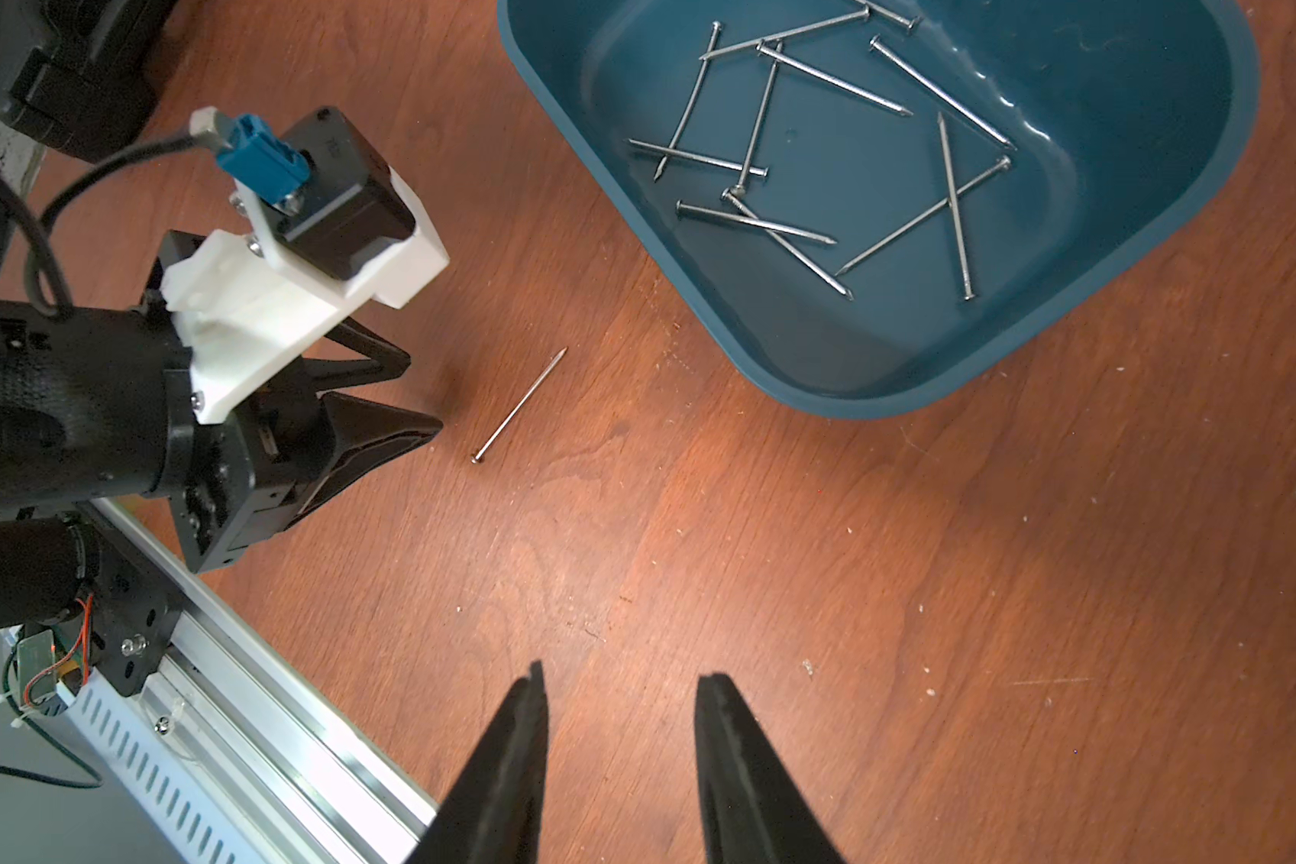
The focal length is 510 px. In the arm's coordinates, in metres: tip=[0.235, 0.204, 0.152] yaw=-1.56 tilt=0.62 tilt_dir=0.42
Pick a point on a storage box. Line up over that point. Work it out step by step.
Storage box: pixel (1146, 165)
Spot straight below the gripper: (716, 571)
Error right in the image ≈ 0.148 m
Error up in the image ≈ 0.137 m
Image right, in the arm's axes = (cos(yaw), sin(yaw)) = (cos(-1.56), sin(-1.56)) = (0.011, -1.000)
Image up, in the arm's axes = (-sin(yaw), cos(yaw)) = (1.000, 0.011)
Move = error right * image right + error up * image up = 0.148 * (0.011, -1.000) + 0.137 * (1.000, 0.011) = (0.139, -0.146) m
New position = tip + move = (0.235, 0.204) + (0.139, -0.146) = (0.374, 0.058) m
Distance to move = sqrt(0.139^2 + (-0.146)^2) = 0.202 m
Lined up already (within 0.02 m)? 0.202 >= 0.02, so no
